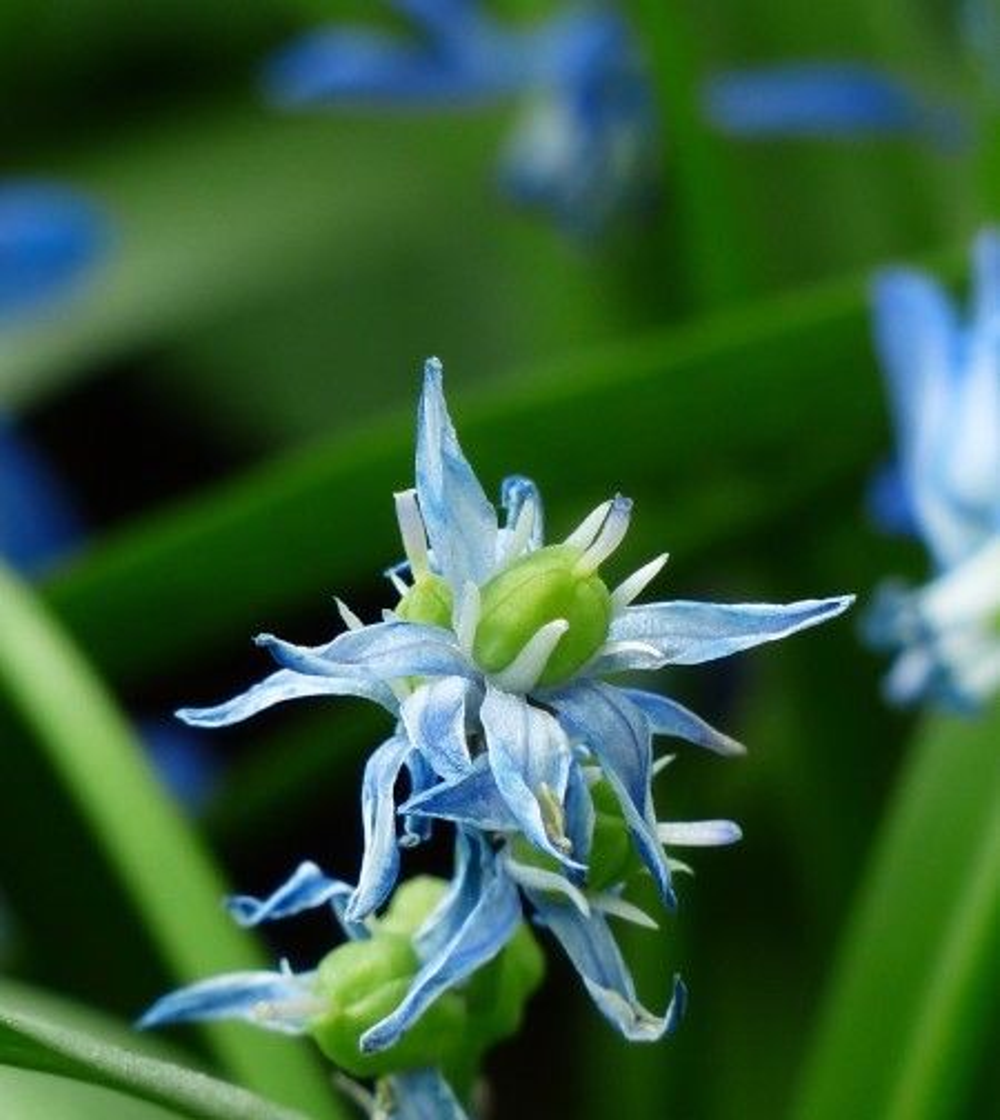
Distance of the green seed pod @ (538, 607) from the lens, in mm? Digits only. 164
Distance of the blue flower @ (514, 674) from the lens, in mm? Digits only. 165
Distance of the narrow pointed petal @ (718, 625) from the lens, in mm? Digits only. 165
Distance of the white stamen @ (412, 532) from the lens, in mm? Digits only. 169
